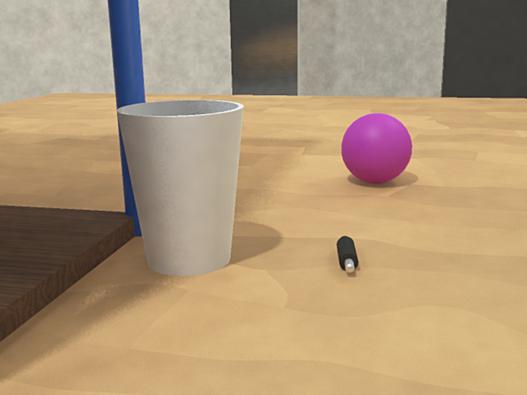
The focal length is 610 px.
Q1. How far back from the lens is the plug at (x=347, y=253)? Use a full sentence.
A1. In camera coordinates, the plug at (x=347, y=253) has a depth of 38.1 centimetres.

Q2. What depth does the camera see the cup at (x=184, y=180) at? Use a full sentence.
A2. From the lens, the cup at (x=184, y=180) is about 35.8 centimetres away.

Q3. Is the spot at (x=213, y=173) or the ball at (x=376, y=148) the nearer one? Use a full sentence.
A3. Of the two, the spot at (x=213, y=173) and the ball at (x=376, y=148), the one nearest the camera is the spot at (x=213, y=173).

Q4. Estimate how far from the lens the spot at (x=129, y=197) is. Use a full sentence.
A4. Along the camera's viewing axis, the spot at (x=129, y=197) is 44.7 centimetres out.

Q5. Which of these is closer to the viewer: the spot at (x=496, y=45) or the spot at (x=221, y=240)? Use a full sentence.
A5. Between the spot at (x=496, y=45) and the spot at (x=221, y=240), the one more in the foreground is the spot at (x=221, y=240).

Q6. Give me the direct distance from the spot at (x=129, y=197) to the plug at (x=347, y=253). Use a full sentence.
A6. The straight-line distance between the spot at (x=129, y=197) and the plug at (x=347, y=253) is 16.7 centimetres.

Q7. Tell me the distance between the camera and the spot at (x=156, y=67). Use a full sentence.
A7. From the lens, the spot at (x=156, y=67) is about 291.1 centimetres away.

Q8. Range to the spot at (x=34, y=226)? Use a full sentence.
A8. From the lens, the spot at (x=34, y=226) is about 43.2 centimetres away.

